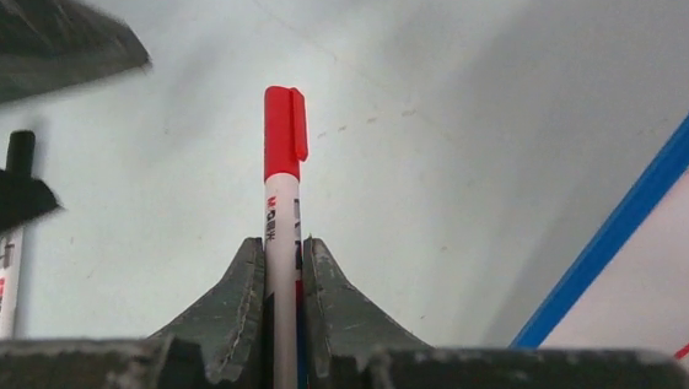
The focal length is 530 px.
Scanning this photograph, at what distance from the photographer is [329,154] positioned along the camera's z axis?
267mm

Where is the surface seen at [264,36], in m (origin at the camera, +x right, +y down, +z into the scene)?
(-0.044, -0.085, 0.281)

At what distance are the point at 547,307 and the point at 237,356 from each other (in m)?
0.111

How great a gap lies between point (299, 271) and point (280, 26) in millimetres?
193

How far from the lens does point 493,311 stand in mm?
251

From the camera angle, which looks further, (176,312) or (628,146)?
(628,146)

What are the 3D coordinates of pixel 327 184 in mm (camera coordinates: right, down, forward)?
(-9, -5, 263)

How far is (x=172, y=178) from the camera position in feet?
0.848

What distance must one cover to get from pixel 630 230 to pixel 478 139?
142mm

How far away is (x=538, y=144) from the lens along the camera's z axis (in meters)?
0.273

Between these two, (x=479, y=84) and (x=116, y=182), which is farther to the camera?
(x=479, y=84)

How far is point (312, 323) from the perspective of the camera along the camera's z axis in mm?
100

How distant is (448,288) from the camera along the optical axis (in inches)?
9.95

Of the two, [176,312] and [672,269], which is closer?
[672,269]

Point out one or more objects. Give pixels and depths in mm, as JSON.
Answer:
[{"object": "red-capped marker", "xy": [281, 138], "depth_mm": 157}]

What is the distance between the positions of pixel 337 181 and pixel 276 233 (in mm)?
133

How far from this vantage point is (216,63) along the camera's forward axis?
0.903 ft

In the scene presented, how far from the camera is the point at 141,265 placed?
24.7 centimetres
